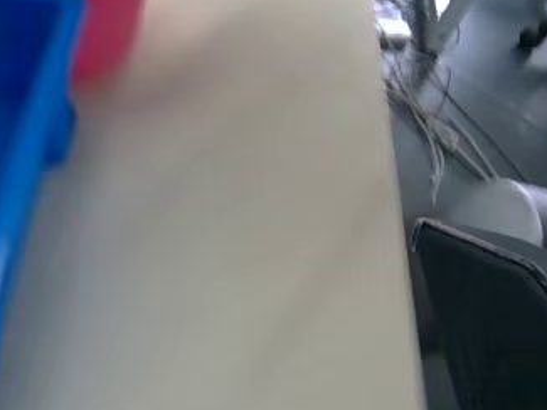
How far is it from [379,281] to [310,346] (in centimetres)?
4.9

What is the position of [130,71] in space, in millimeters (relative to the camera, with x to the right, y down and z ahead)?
(-77, -72, 349)

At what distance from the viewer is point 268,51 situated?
0.389m

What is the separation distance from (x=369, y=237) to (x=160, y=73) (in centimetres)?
14.2

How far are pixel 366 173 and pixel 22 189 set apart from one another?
0.602ft

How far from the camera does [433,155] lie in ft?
4.308

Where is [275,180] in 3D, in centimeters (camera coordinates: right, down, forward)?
(0.0, -1.2, 32.4)

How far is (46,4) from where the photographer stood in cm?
26.7

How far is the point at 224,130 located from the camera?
1.113 ft

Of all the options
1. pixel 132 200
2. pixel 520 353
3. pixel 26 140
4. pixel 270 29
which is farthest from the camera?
pixel 270 29

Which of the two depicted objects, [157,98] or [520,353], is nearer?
[520,353]

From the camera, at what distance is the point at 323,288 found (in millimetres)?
290

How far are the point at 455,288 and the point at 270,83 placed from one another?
29.3 cm

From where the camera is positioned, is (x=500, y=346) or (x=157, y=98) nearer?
(x=500, y=346)

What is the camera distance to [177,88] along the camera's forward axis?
1.147 ft

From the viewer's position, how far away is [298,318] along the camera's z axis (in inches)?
10.88

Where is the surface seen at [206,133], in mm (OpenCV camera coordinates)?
(-35, -36, 334)

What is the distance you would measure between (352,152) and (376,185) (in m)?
0.024

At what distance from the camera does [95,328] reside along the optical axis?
0.245 meters

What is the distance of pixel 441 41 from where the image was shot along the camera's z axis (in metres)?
1.490

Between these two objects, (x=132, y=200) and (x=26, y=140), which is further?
(x=132, y=200)

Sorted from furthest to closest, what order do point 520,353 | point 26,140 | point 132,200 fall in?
point 132,200 > point 26,140 > point 520,353

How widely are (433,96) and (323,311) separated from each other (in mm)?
1211
